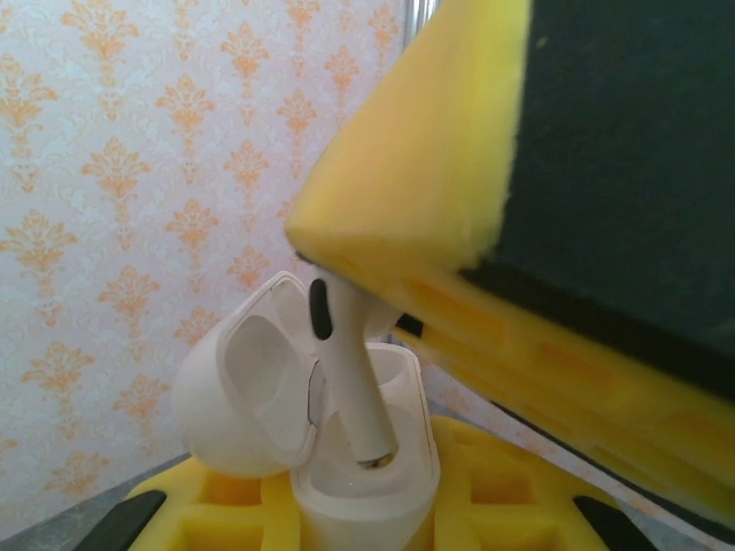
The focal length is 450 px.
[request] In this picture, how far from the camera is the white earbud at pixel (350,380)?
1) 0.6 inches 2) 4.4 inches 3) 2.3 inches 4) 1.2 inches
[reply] 3
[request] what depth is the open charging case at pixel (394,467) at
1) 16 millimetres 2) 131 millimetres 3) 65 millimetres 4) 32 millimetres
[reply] 3
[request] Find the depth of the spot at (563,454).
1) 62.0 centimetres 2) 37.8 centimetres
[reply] 1
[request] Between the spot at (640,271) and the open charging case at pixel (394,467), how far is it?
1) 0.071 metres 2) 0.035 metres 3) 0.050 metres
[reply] 3
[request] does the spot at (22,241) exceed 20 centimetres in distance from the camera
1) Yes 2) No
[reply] 1
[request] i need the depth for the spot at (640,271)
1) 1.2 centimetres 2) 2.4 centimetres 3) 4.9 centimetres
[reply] 2
